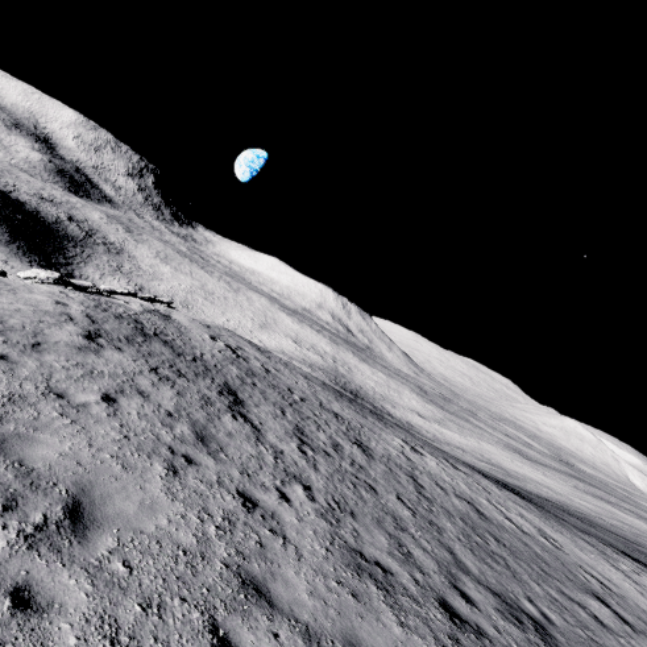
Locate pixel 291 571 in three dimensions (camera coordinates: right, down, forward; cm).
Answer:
(-48, 374, 609)

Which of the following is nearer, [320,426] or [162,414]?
[162,414]

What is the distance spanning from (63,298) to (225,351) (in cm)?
703

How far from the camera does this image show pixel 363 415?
21946 millimetres

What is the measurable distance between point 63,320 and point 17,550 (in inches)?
368

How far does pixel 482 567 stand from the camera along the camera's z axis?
10.1 metres

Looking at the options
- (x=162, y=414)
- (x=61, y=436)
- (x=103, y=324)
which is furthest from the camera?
(x=103, y=324)

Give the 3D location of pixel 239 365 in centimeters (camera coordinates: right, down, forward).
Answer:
(-369, 194, 1815)

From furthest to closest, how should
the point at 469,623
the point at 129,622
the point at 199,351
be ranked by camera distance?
the point at 199,351 → the point at 469,623 → the point at 129,622

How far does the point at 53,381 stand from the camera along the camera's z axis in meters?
8.08

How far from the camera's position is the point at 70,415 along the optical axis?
7167 mm

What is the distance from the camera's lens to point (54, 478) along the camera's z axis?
5417 mm

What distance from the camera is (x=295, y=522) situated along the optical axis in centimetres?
754

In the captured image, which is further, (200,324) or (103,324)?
(200,324)

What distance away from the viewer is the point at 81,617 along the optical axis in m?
3.77

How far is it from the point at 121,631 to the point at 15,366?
19.8 feet

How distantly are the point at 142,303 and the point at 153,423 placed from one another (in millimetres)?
16046

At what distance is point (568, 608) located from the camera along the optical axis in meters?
10.3

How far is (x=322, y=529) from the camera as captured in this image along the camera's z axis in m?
7.81

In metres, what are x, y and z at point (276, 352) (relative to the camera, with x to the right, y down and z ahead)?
(-8.90, 5.83, 77.82)

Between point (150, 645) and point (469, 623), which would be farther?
point (469, 623)

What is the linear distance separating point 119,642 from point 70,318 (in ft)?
36.1

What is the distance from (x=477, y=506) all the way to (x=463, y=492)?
110cm
